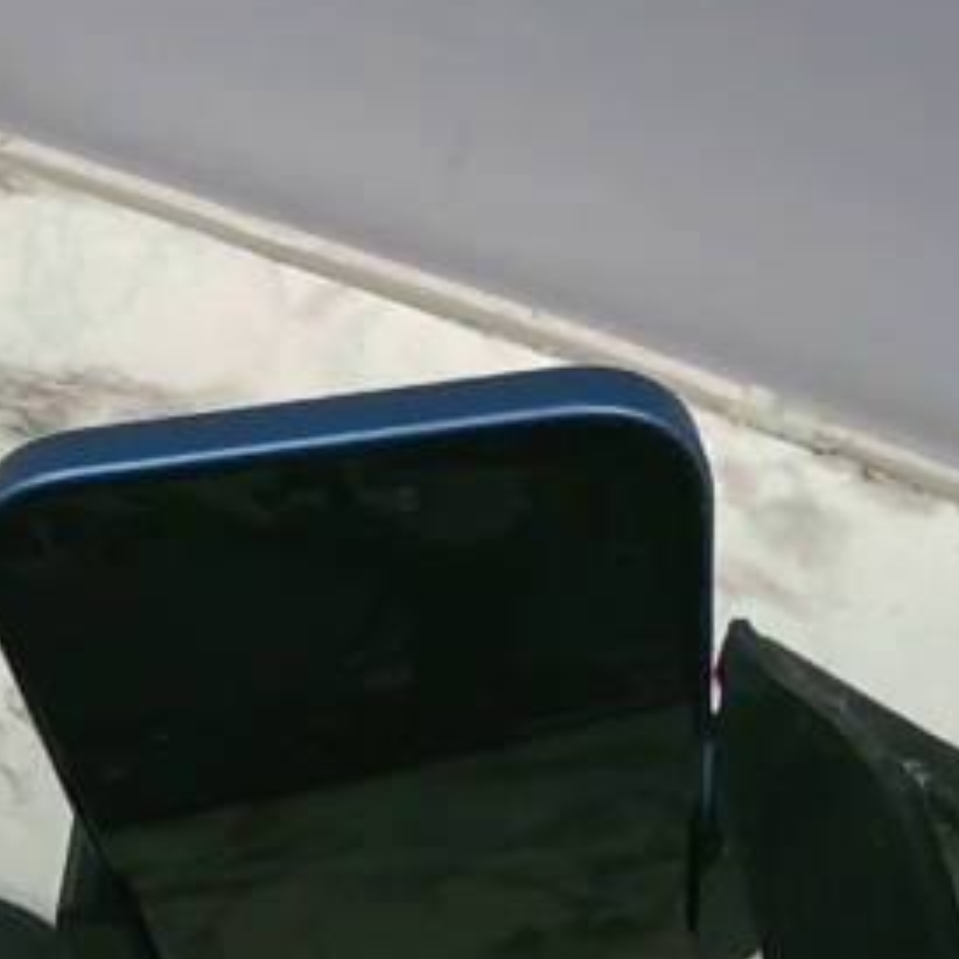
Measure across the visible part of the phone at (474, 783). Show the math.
True size ≈ 6.8 cm
Opposite edges: (89, 833), (704, 754)
Size in pixels = √((704 − 89)² + (833 − 754)²) = 620 px
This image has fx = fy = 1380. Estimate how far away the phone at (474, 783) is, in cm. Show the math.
Distance from the camera = focal length × true size / size in pixels = 1380 × 6.8 / 620 = 15.1 cm
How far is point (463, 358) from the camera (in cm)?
44.2
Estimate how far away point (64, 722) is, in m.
0.141
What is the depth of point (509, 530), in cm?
13.0
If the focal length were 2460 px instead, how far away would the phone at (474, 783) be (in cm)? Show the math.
Distance from the camera = focal length × true size / size in pixels = 2460 × 6.8 / 620 = 27.0 cm
